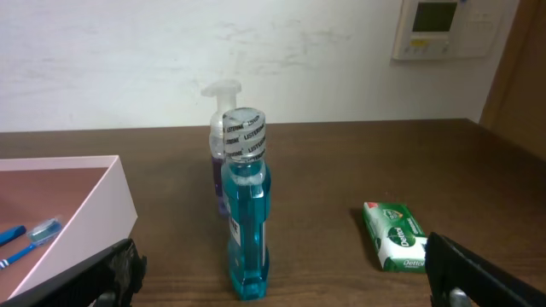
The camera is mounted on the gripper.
### What's the lateral misalignment of the green soap packet relative to the jaws? Reply in plain English.
133 mm right.

### Is the toothbrush at pixel (44, 233) on the gripper's right or left side? Reply in plain English.
left

### Does the ray from the fingers go within 20 mm of the teal mouthwash bottle at pixel (245, 170)? (yes/no)
No.

